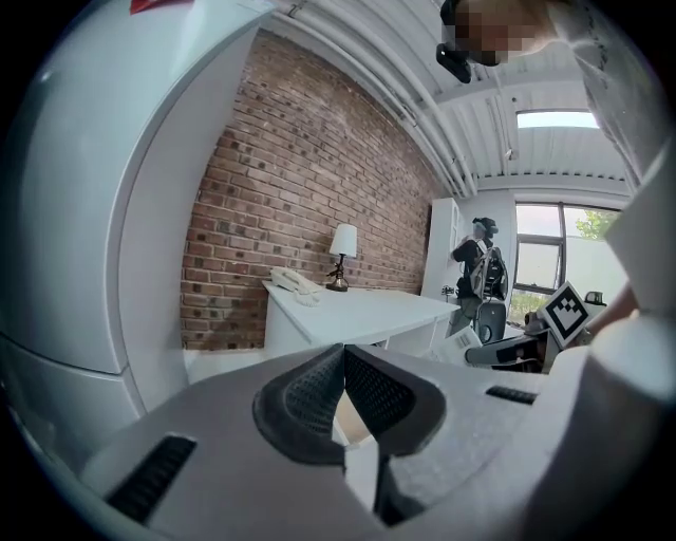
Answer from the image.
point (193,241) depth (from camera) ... 21.5in.
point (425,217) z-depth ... 69.2in.
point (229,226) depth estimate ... 25.0in.
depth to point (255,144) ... 24.6in.
